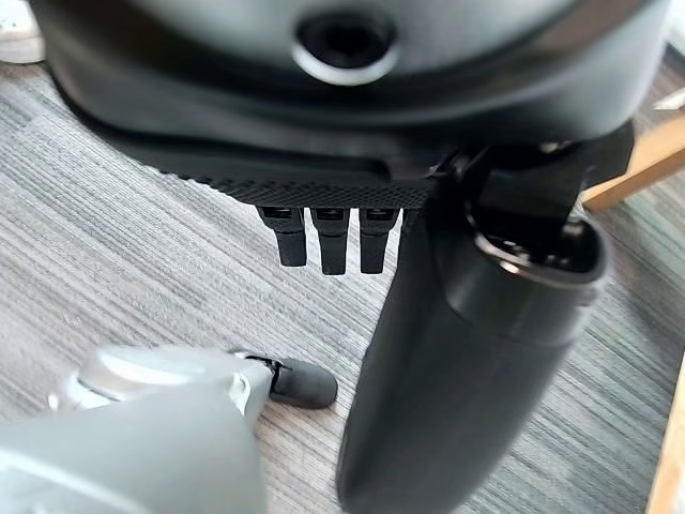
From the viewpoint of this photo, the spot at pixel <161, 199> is 58.4 centimeters away.
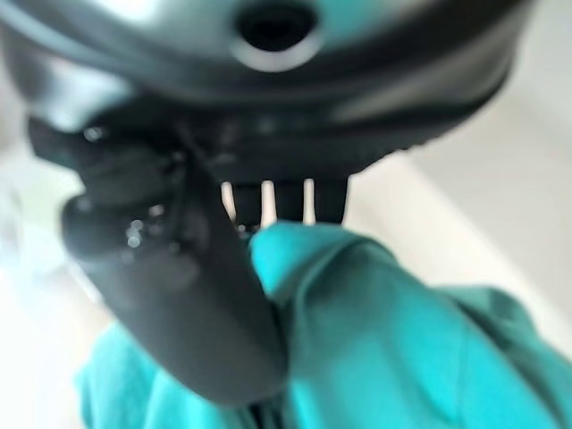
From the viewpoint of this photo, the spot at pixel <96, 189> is 5.5 centimeters away.
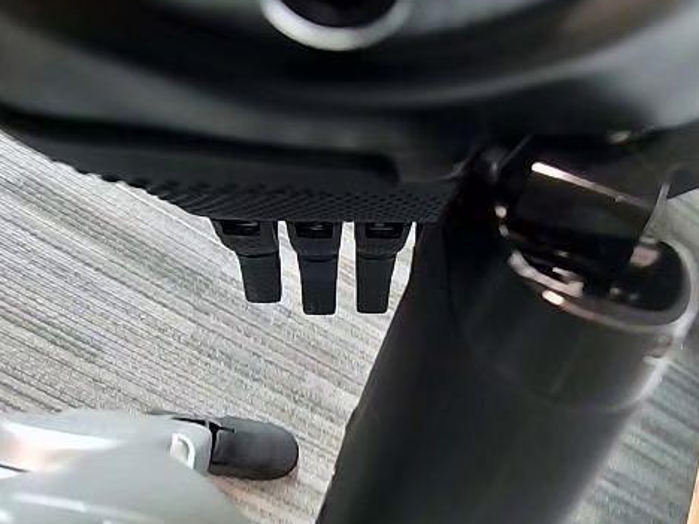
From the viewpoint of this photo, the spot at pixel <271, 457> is 55.4 centimeters away.
